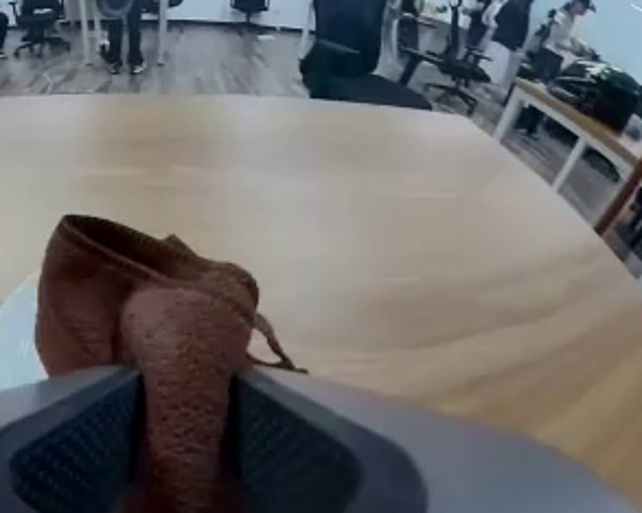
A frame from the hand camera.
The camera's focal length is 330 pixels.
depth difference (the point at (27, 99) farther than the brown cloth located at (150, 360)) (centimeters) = 21.5
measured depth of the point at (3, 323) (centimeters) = 13.0
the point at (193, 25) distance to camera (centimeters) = 398.5
